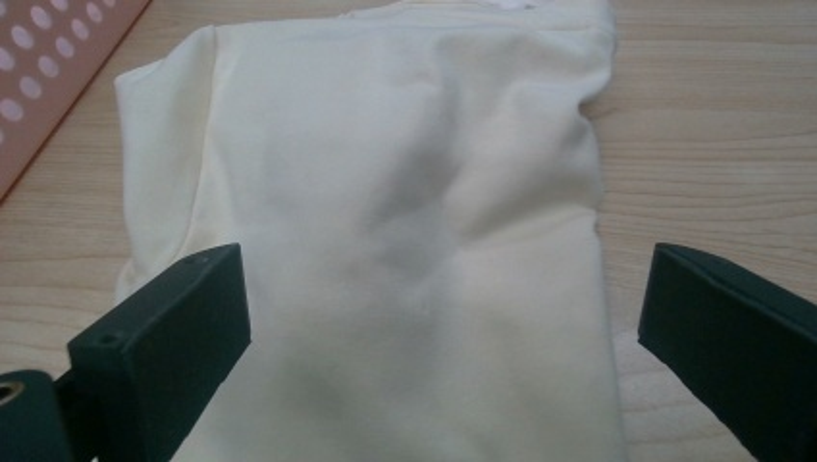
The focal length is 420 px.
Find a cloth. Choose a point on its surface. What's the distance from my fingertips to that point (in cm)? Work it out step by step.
Where the fingertips would meet: at (440, 255), depth ≈ 11.2 cm
Cloth: at (365, 141), depth ≈ 14.3 cm
Ahead = object depth - fingertip depth = 14.3 - 11.2 = 3.1 cm
Right of the fingertips ≈ -2.3 cm
Down from the fingertips ≈ -3.7 cm
Total distance = √(ahead² + right² + down²) = √(3.1² + (-2.3)² + (-3.7)²) = 5.3 cm
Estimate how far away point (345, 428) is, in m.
0.120
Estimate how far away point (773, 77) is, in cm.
20.8
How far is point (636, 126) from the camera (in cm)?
19.6
